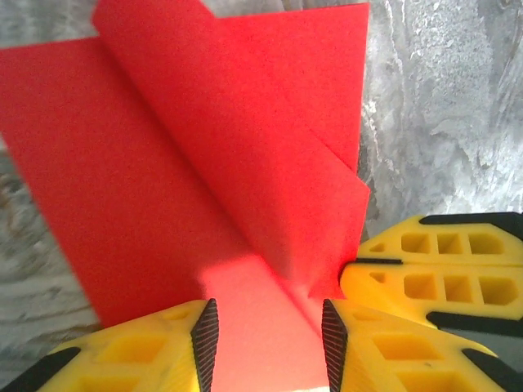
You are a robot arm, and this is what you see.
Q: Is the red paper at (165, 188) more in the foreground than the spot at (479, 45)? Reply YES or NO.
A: YES
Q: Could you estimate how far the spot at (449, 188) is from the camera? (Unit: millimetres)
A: 196 mm
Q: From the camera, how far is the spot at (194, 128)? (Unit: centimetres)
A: 7.0 cm
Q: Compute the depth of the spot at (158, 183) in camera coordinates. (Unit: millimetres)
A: 73 mm
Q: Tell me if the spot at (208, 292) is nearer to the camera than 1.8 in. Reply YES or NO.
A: NO
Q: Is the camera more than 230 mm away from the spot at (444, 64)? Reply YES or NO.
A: NO
